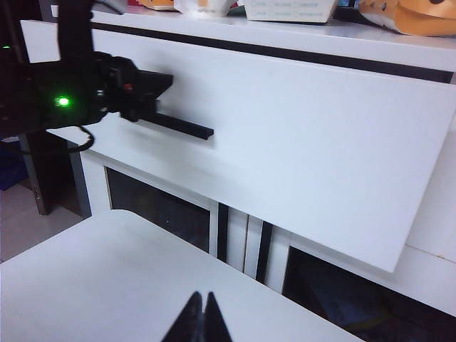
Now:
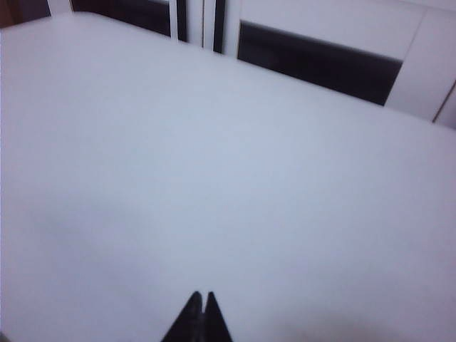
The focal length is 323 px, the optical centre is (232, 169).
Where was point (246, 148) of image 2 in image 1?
out of view
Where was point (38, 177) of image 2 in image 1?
out of view
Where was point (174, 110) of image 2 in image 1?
out of view
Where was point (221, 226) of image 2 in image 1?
out of view
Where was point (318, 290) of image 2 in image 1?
out of view
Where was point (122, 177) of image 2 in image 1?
out of view
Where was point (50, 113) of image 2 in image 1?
out of view
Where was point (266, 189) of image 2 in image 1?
out of view
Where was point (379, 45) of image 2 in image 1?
out of view
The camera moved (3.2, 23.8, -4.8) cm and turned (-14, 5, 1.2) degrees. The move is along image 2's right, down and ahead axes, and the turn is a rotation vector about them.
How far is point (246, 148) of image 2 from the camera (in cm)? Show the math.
In image 1: out of view, so can't triangulate
Estimated depth: about 35.1 cm
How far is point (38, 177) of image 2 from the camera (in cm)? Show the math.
In image 1: out of view, so can't triangulate
Estimated depth: about 29.2 cm
